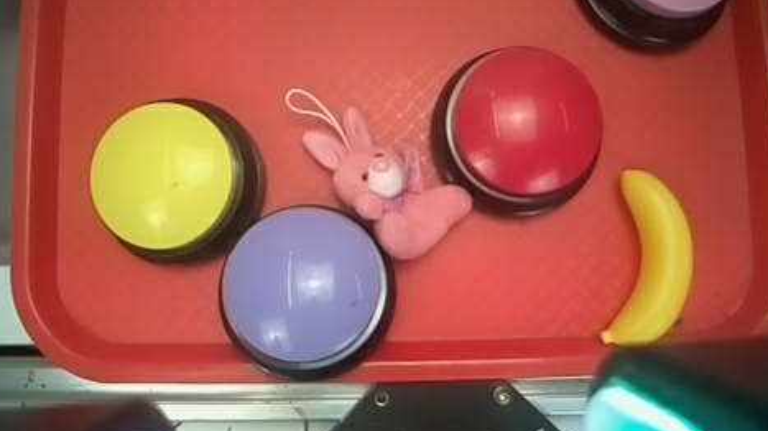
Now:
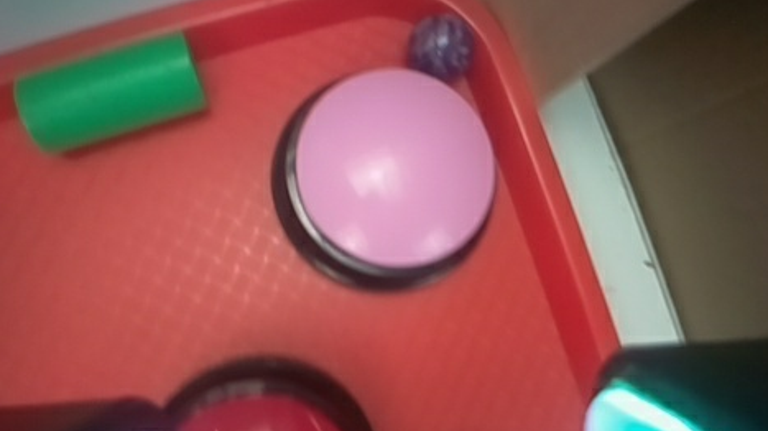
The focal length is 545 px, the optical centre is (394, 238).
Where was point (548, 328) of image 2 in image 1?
[735, 119]
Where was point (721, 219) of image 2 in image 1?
out of view
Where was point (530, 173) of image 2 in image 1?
[754, 1]
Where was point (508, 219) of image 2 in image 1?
[726, 35]
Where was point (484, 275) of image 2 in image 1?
[699, 66]
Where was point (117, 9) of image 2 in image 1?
out of view
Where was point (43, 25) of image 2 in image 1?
out of view
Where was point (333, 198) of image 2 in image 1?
out of view
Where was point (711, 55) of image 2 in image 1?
out of view
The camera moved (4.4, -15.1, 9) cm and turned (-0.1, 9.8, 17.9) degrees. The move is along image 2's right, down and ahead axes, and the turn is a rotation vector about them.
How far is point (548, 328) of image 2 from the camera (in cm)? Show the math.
In image 1: (735, 119)
Lens distortion: too large to triangulate
Estimated depth ≈ 22.8 cm
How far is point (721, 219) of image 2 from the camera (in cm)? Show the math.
In image 1: out of view, so can't triangulate
Estimated depth ≈ 20.7 cm
